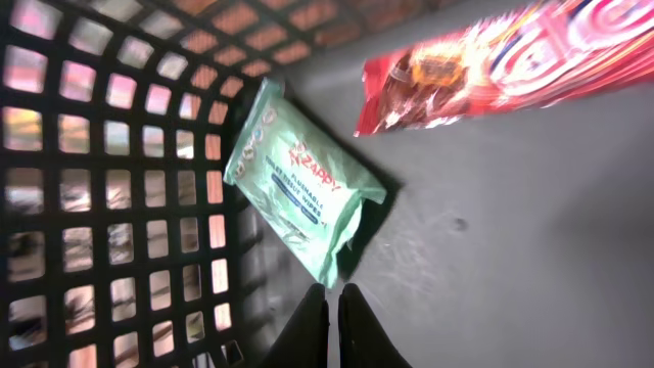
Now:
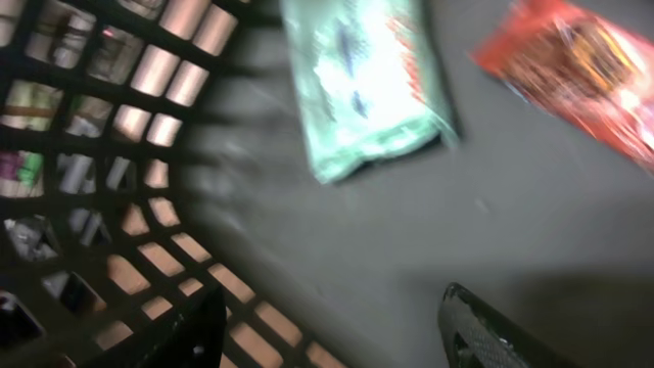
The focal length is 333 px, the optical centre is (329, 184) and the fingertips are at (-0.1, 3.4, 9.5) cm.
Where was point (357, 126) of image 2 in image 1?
[321, 232]
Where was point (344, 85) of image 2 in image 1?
[298, 212]
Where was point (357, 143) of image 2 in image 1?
[330, 244]
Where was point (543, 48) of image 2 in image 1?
[395, 92]
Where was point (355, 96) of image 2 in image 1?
[308, 214]
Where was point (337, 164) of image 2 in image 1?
[331, 268]
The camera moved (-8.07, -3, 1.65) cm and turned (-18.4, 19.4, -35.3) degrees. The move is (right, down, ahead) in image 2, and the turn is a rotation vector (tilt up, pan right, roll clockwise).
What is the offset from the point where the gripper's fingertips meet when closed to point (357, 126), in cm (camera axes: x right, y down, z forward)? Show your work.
Match in image 1: (321, 232)
Lens distortion: small
With the camera's turn undone = (321, 232) rotated by (18.4, -19.4, 35.3) degrees = (213, 78)
Shift in x = 213 - 357 = -144 px
Pixels from centre = 213 - 329 = -116 px
Depth = (focal length * move right - pixels from centre * move ahead) / shift = (333 * (-8.07) - (-116) * 1.65) / (-144) = (-2687.31 - (-191.4)) / (-144) = -2495.91 / (-144) = 17.3 cm
Right of the camera = (x - centre x) * depth / focal length = (357 - 329) * 17.3 / 333 = 1.5 cm
Down from the camera = (y - centre y) * depth / focal length = (126 - 184) * 17.3 / 333 = -3.0 cm
From the fingertips = (right, down, depth) - fingertips = (1.5, -3.0, 17.3) - (-0.1, 3.4, 9.5) = (1.6, -6.4, 7.8) cm
Would the fingertips close on that exact spot? no
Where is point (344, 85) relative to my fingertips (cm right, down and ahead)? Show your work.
Match in image 1: (298, 212)
Lens distortion: small
With the camera's turn undone = (298, 212) rotated by (18.4, -19.4, 35.3) degrees = (202, 43)
Shift in x = 202 - 344 = -142 px
Pixels from centre = 202 - 329 = -127 px
Depth = (focal length * move right - pixels from centre * move ahead) / shift = (333 * (-8.07) - (-127) * 1.65) / (-142) = (-2687.31 - (-209.55)) / (-142) = -2477.76 / (-142) = 17.4 cm
Right of the camera = (x - centre x) * depth / focal length = (344 - 329) * 17.4 / 333 = 0.8 cm
Down from the camera = (y - centre y) * depth / focal length = (85 - 184) * 17.4 / 333 = -5.2 cm
From the fingertips = (right, down, depth) - fingertips = (0.8, -5.2, 17.4) - (-0.1, 3.4, 9.5) = (0.9, -8.6, 7.9) cm
Would the fingertips close on that exact spot? no
